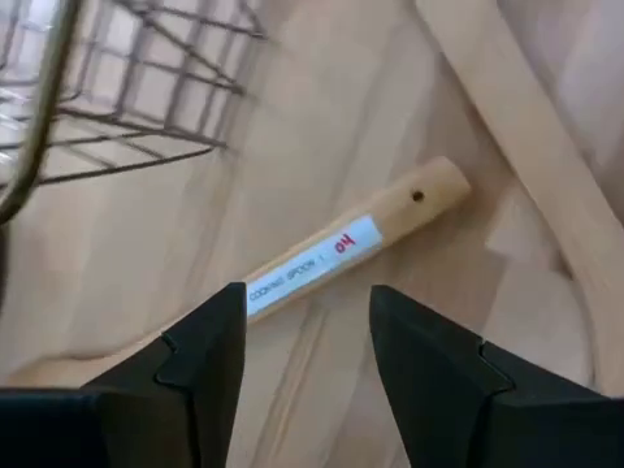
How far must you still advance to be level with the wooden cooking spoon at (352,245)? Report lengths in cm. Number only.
7.8
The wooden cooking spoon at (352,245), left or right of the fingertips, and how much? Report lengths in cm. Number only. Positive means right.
2.6
